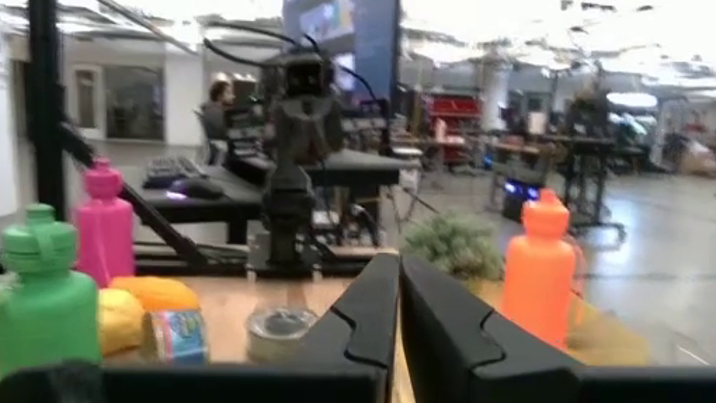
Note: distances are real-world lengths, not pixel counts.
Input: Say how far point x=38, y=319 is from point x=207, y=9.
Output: 5.41 metres.
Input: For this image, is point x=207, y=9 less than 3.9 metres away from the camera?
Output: No.
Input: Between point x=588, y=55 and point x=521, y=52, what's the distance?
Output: 0.81 metres.
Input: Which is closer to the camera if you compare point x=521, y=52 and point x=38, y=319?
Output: Point x=38, y=319.
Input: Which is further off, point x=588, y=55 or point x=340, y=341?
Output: Point x=588, y=55.
